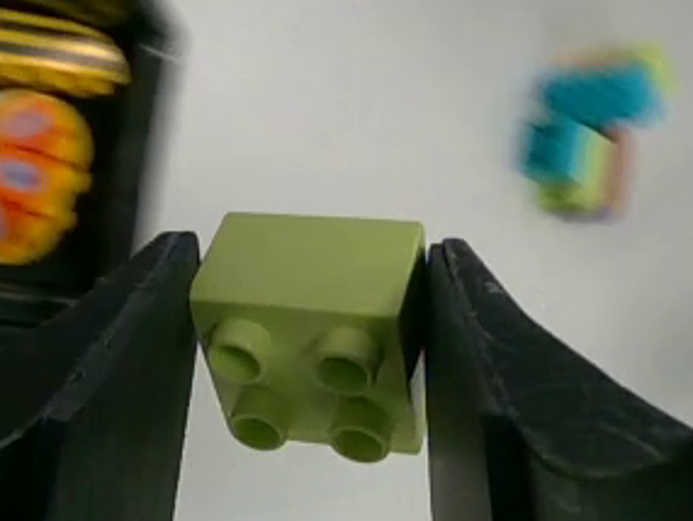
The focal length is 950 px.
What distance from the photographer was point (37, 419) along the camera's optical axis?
8.0 centimetres

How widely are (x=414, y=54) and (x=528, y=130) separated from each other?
0.09 m

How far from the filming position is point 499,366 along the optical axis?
3.72 inches

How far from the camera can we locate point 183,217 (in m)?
0.42

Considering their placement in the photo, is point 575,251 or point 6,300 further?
point 575,251

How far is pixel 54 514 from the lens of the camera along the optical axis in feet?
0.25

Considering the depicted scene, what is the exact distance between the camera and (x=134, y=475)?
0.10 metres

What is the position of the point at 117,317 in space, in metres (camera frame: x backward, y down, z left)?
(-0.108, 0.006, 0.026)

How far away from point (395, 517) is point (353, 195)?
16.5 cm

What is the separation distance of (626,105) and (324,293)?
0.42m

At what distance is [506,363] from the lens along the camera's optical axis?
9.5 cm

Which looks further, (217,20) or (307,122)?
(307,122)

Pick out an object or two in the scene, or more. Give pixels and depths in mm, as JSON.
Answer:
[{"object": "lime brick", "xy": [312, 334], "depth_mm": 130}]

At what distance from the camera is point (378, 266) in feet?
0.43

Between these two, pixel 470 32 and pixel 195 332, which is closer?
pixel 195 332

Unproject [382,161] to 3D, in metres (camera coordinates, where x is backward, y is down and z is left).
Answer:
(-0.486, -0.051, -0.019)

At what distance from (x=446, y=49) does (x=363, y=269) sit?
39.8 cm

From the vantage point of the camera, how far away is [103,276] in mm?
354
